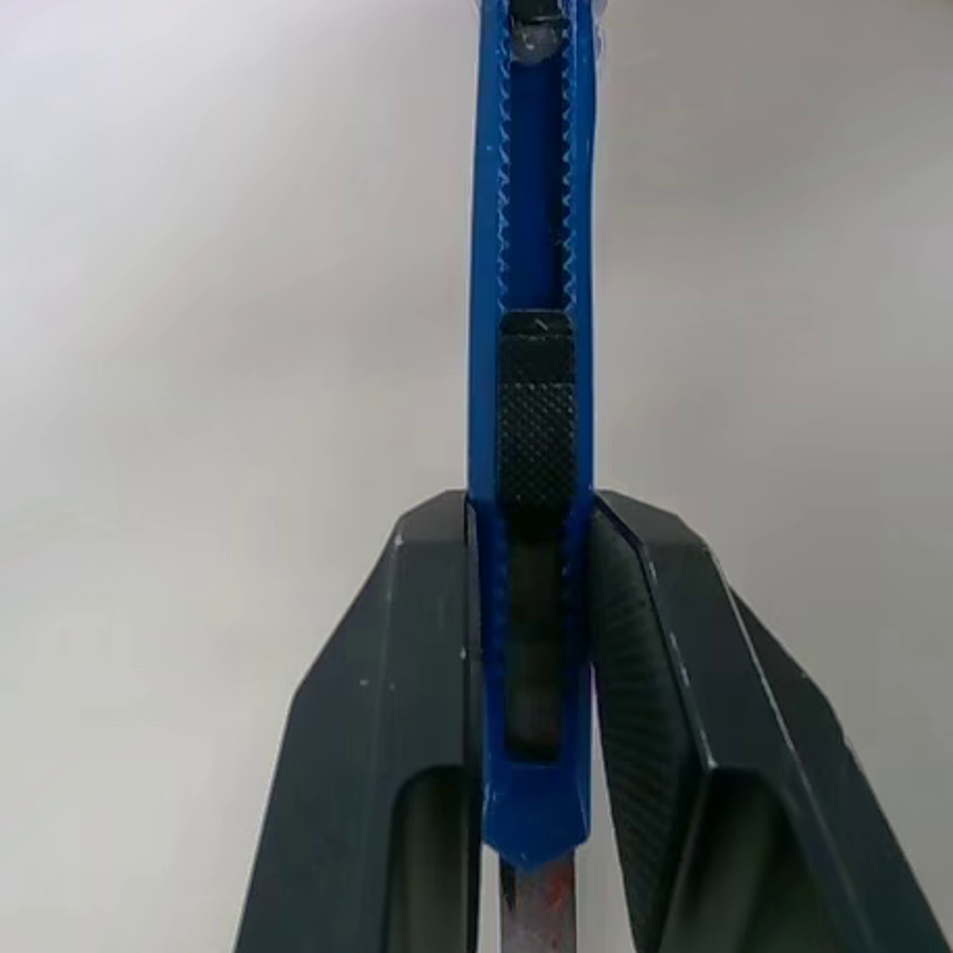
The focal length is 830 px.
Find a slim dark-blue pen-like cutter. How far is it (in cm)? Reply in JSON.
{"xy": [531, 275], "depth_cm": 9.6}
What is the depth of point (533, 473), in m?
0.090
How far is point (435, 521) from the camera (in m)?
0.087
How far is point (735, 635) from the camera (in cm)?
6.7
